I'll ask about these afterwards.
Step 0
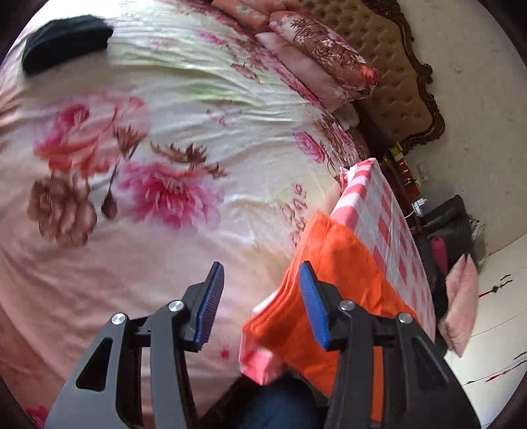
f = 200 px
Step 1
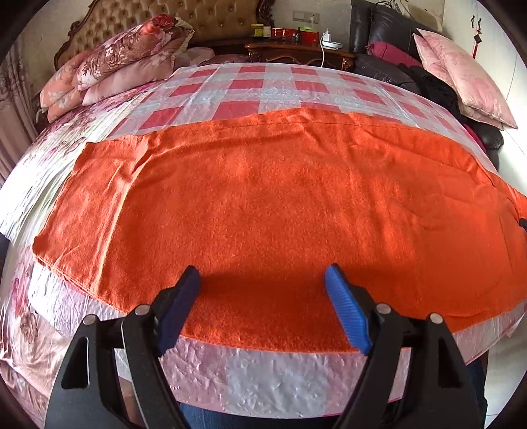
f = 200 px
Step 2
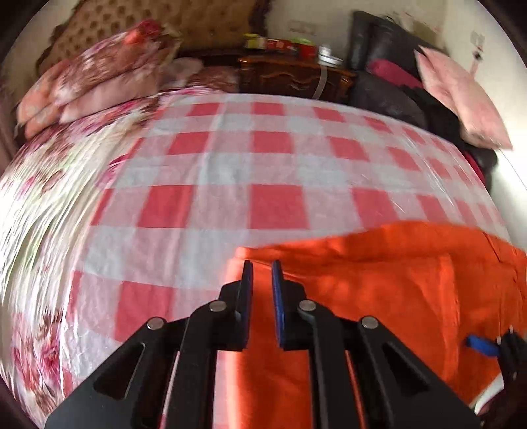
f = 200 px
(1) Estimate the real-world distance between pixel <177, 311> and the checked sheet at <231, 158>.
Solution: about 17.7cm
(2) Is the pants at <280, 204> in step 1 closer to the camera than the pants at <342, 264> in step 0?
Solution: yep
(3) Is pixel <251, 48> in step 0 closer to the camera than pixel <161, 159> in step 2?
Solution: nope
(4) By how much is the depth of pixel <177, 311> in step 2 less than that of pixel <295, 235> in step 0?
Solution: 24.9cm
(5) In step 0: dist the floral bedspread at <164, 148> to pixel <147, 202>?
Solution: about 9.6cm
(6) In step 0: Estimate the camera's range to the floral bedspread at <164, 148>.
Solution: about 27.0cm
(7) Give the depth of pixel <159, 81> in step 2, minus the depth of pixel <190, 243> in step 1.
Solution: 57.6cm
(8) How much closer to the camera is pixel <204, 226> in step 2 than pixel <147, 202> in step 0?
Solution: 4.4cm
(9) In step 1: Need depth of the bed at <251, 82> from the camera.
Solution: about 30.5cm
